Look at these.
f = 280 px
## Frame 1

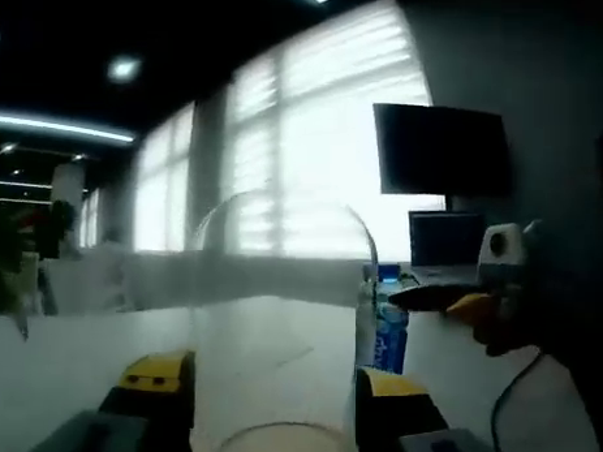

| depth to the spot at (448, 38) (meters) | 1.2 |
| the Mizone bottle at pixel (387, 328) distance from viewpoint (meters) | 0.4 |
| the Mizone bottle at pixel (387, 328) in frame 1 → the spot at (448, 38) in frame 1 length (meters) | 1.7 |
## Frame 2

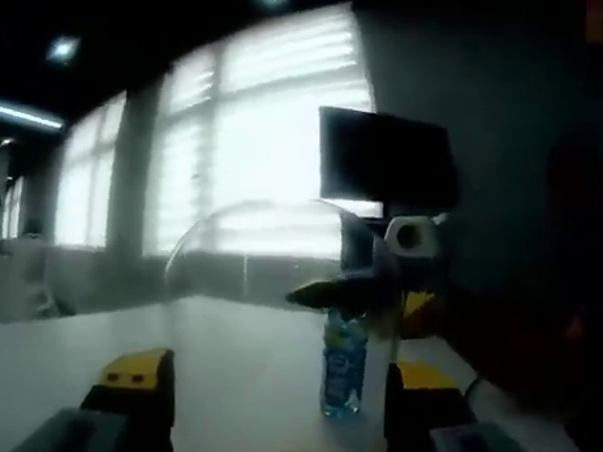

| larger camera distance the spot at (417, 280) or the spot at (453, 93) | spot at (453, 93) |
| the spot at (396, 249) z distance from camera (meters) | 0.3 |
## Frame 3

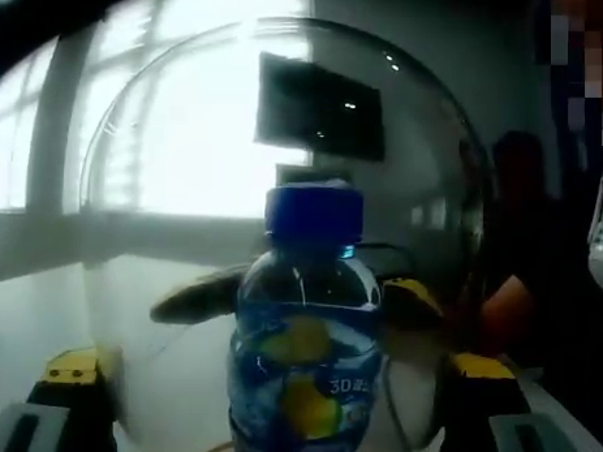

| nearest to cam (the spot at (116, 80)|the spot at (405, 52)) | spot at (405, 52) |
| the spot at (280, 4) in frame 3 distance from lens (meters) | 1.4 |
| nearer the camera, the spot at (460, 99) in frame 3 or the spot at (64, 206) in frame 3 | spot at (460, 99) in frame 3 |
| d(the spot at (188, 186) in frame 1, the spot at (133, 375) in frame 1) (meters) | 2.8 |
